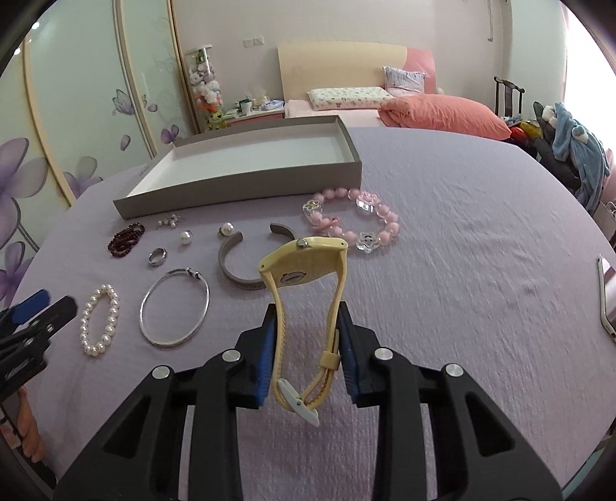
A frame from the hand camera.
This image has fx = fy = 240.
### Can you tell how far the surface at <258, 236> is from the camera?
20.8cm

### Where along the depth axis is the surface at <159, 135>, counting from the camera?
128.6cm

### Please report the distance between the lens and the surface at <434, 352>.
12.2cm

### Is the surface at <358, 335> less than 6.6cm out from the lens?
No

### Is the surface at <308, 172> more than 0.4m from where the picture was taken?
No

